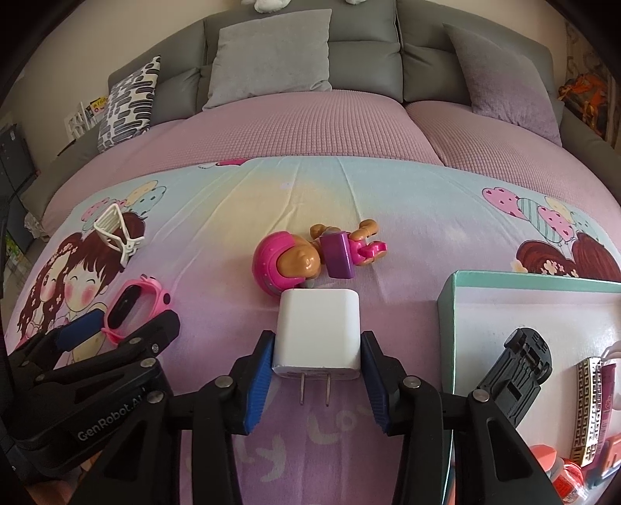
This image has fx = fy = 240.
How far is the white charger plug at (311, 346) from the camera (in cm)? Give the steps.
Real span ≈ 4.0 cm
Endpoints: (274, 346), (359, 346)
Span in pixels = 359 - 274 = 85 px
Distance from the camera = focal length · real span / span in pixels = 240 · 4.0 / 85 = 11.3 cm
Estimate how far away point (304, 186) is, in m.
0.216
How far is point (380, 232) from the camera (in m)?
0.172
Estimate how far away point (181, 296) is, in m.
0.154
